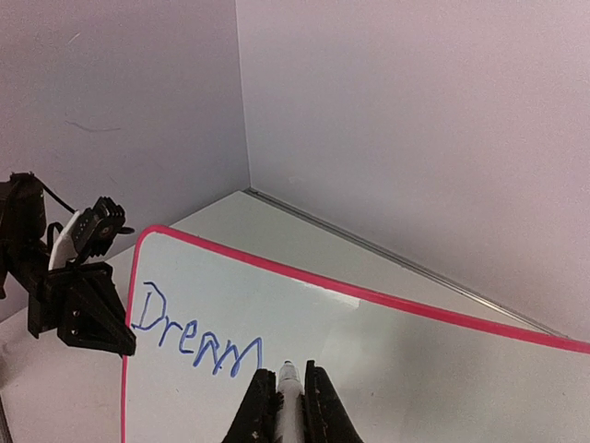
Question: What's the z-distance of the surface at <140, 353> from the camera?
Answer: About 23.6 centimetres

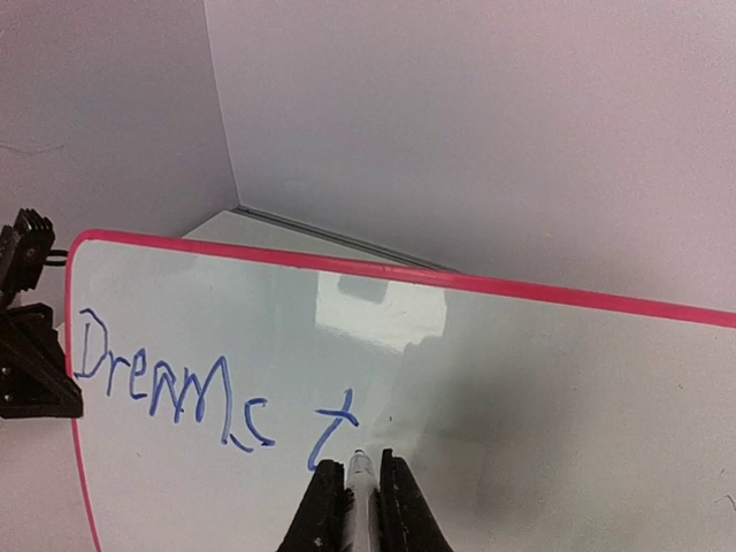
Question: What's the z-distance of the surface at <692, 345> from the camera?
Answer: About 11.8 centimetres

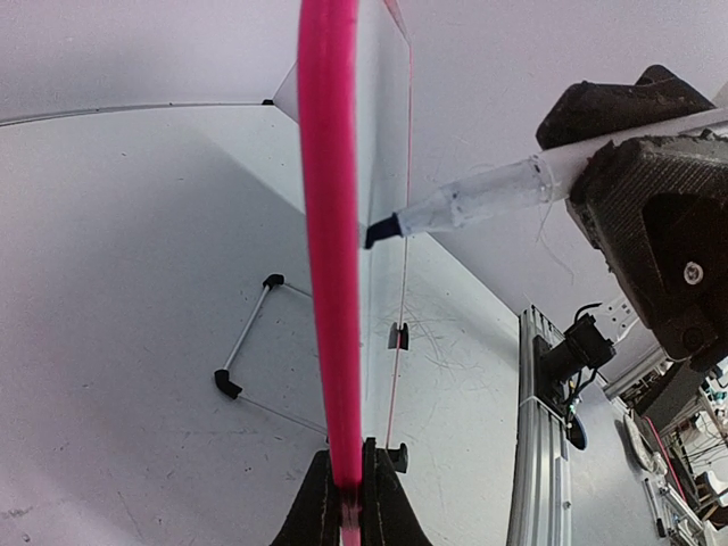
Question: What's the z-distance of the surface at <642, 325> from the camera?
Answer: About 69.4 centimetres

